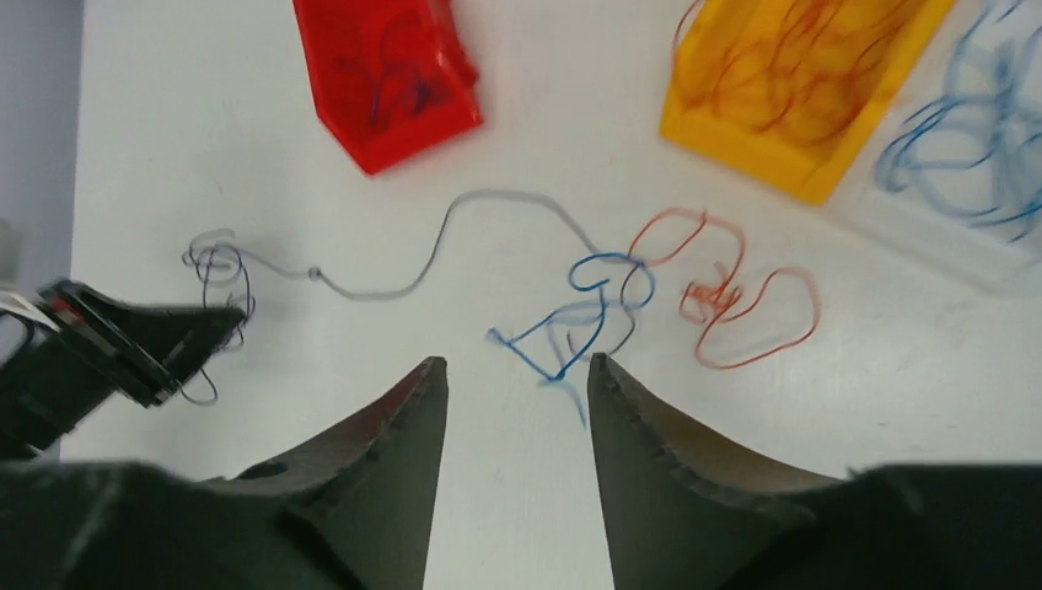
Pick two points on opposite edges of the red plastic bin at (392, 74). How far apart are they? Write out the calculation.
Physical span ≈ 13.0 cm
Opposite edges: (312, 91), (467, 59)
Span in pixels = √((467 − 312)² + (91 − 59)²) = 158 px
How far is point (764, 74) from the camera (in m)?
0.378
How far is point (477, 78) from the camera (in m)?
0.465
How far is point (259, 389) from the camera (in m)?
0.547
